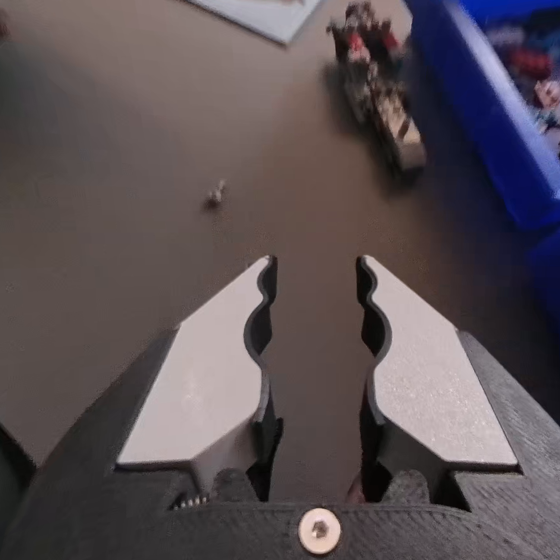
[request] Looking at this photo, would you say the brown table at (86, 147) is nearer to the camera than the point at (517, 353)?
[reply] Nope
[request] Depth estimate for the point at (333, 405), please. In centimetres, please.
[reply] Approx. 17.3 centimetres
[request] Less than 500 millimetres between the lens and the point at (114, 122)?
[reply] Yep
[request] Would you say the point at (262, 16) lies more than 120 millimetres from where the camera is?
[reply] Yep
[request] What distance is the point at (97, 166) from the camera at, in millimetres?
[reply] Approx. 225 millimetres
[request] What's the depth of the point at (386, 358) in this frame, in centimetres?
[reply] Approx. 8.2 centimetres
